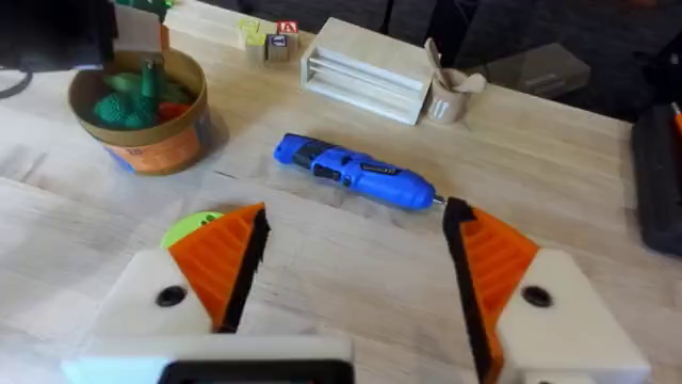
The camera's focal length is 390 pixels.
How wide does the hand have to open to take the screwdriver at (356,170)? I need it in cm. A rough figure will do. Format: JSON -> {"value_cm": 5}
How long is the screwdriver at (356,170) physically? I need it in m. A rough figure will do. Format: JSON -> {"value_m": 0.21}
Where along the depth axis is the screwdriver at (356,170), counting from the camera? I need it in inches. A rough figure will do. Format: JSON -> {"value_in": 19}
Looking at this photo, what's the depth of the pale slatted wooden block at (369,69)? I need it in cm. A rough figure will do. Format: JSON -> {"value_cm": 56}
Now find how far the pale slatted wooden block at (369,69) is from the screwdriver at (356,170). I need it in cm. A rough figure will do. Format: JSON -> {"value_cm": 17}
